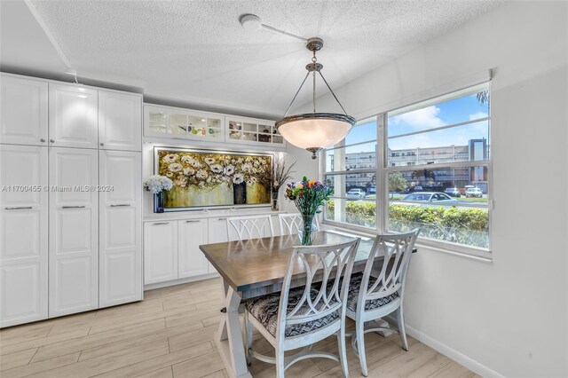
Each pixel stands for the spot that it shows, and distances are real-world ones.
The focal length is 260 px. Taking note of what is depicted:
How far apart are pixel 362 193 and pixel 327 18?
1817 millimetres

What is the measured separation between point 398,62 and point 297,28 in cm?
108

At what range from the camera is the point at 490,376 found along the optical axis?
1782mm

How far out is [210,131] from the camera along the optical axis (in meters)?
3.84

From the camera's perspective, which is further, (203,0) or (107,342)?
(107,342)

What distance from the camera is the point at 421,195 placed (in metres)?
2.33

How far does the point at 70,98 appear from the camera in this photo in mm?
2666

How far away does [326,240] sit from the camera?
2.61 meters

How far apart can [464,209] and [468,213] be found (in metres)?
0.04

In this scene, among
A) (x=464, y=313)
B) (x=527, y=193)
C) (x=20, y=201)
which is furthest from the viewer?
(x=20, y=201)

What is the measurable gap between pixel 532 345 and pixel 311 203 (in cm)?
166

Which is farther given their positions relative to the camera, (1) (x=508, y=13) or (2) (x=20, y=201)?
(2) (x=20, y=201)

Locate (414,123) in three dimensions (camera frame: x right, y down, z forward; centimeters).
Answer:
(122, -61, 240)

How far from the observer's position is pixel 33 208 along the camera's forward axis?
2523mm

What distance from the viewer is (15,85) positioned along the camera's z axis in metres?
2.43

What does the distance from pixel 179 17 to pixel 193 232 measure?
2.55 m

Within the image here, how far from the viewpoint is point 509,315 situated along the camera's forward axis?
1.70m

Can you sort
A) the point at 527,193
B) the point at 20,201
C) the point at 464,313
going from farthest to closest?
the point at 20,201 > the point at 464,313 > the point at 527,193

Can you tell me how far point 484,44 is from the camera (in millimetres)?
1837

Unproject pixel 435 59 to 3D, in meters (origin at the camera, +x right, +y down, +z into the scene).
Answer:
(1.26, -1.08, 2.15)

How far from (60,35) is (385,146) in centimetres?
300

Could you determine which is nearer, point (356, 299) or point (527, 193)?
point (527, 193)

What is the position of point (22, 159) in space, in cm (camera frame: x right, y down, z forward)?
(-252, -29, 248)
